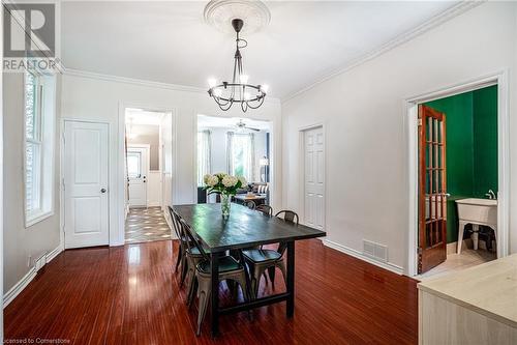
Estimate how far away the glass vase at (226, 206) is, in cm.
296.0
